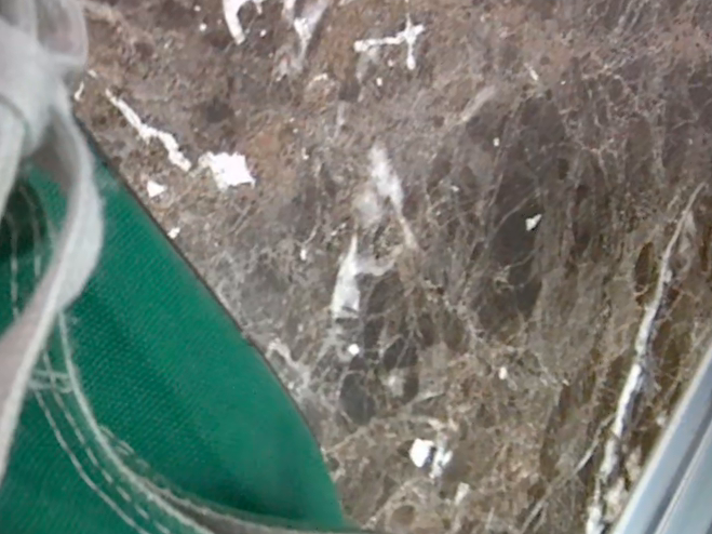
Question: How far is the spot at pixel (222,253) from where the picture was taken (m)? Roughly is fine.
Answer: ~0.17 m

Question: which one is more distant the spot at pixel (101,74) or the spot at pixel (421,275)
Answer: The spot at pixel (421,275)

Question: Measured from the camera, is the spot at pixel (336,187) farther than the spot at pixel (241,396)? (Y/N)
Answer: Y

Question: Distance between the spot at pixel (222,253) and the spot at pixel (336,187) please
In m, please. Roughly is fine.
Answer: ~0.04 m

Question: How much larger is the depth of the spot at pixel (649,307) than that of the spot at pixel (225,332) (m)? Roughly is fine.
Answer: ~0.16 m

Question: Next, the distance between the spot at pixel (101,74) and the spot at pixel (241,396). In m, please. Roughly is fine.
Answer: ~0.07 m

